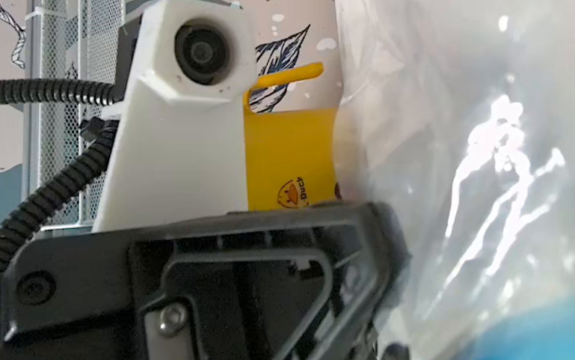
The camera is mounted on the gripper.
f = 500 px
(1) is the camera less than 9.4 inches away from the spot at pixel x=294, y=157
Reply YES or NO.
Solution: NO
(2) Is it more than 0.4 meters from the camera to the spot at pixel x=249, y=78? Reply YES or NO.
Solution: NO
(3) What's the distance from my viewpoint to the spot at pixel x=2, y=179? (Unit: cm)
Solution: 74.6 centimeters
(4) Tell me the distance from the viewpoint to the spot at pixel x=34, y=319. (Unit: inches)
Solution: 5.8 inches
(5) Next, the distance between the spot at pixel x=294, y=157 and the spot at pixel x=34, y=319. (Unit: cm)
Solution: 37.6 centimeters
